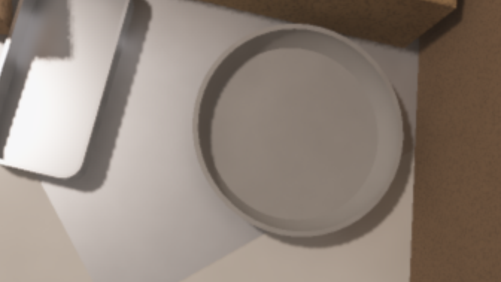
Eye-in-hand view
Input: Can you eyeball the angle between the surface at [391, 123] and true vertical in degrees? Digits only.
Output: 24
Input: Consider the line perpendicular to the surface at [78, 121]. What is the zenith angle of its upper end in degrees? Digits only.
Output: 0
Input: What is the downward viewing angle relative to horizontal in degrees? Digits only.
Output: 78
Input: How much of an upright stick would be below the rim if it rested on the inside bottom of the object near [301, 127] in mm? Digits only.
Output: 15
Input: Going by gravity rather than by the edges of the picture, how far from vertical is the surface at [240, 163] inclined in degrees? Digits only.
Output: 90
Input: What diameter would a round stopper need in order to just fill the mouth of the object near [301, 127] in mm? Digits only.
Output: 119
